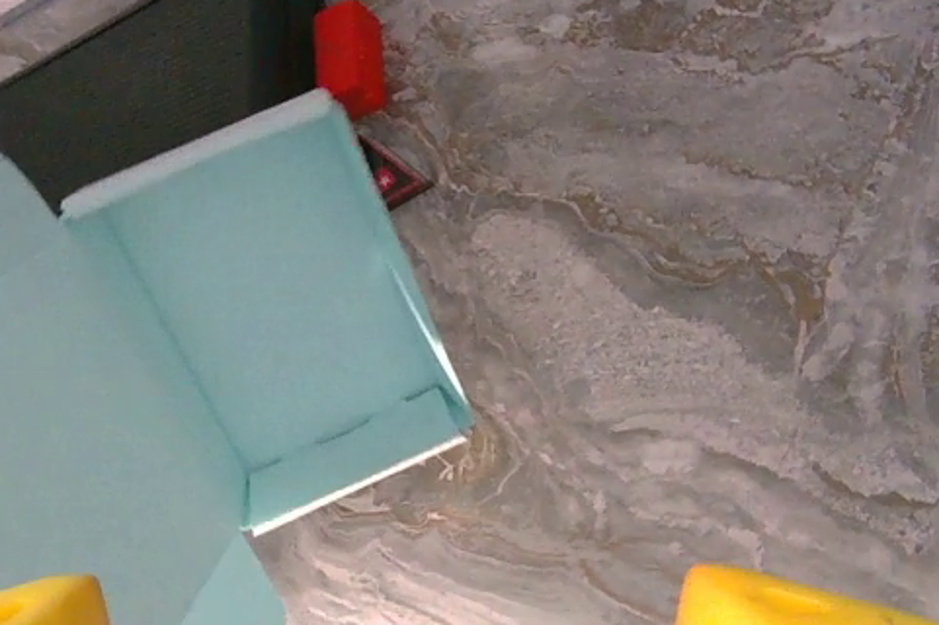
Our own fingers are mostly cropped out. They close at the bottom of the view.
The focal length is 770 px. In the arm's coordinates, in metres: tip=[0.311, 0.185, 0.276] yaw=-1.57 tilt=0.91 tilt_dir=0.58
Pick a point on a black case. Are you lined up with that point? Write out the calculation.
Black case: at (215, 49)
Spot straight below the gripper: (773, 551)
Offset right in the image ≈ -0.242 m
Offset up in the image ≈ 0.286 m
Image right, in the arm's axes = (cos(yaw), sin(yaw)) = (cos(-1.57), sin(-1.57)) = (0.001, -1.000)
Image up, in the arm's axes = (-sin(yaw), cos(yaw)) = (1.000, 0.001)
Move = offset right * image right + offset up * image up = -0.242 * (0.001, -1.000) + 0.286 * (1.000, 0.001) = (0.286, 0.242) m
Goal = tip + move = (0.311, 0.185) + (0.286, 0.242) = (0.597, 0.427) m
Length of the move = sqrt(0.286^2 + 0.242^2) = 0.375 m
Lined up (within 0.02 m)? 0.375 >= 0.02, so no
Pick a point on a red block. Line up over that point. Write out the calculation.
Red block: at (346, 30)
Spot straight below the gripper: (773, 551)
Offset right in the image ≈ -0.175 m
Offset up in the image ≈ 0.292 m
Image right, in the arm's axes = (cos(yaw), sin(yaw)) = (cos(-1.57), sin(-1.57)) = (0.001, -1.000)
Image up, in the arm's axes = (-sin(yaw), cos(yaw)) = (1.000, 0.001)
Move = offset right * image right + offset up * image up = -0.175 * (0.001, -1.000) + 0.292 * (1.000, 0.001) = (0.292, 0.175) m
Goal = tip + move = (0.311, 0.185) + (0.292, 0.175) = (0.603, 0.360) m
Length of the move = sqrt(0.292^2 + 0.175^2) = 0.340 m
Lined up already (within 0.02 m)? 0.340 >= 0.02, so no
